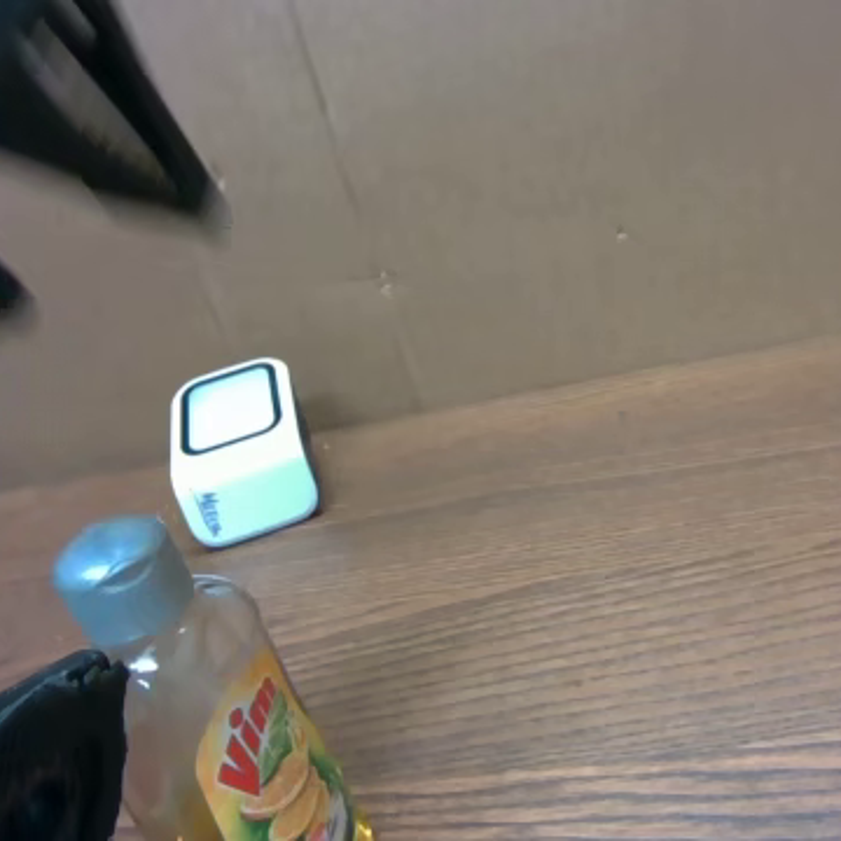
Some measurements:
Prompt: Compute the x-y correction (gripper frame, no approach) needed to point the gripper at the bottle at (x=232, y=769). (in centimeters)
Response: 8.6 cm to the left, then 11.5 cm down

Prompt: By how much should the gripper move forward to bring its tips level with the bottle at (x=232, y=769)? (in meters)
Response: 0.086 m

